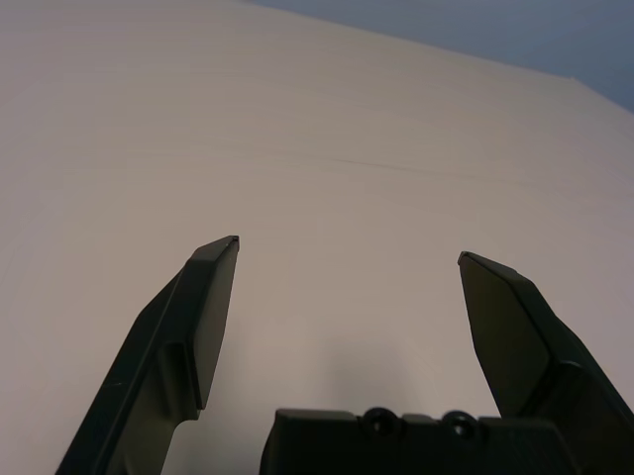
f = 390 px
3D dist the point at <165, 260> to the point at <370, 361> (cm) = 12
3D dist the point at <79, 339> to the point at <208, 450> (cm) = 8
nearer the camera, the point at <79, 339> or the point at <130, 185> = point at <79, 339>
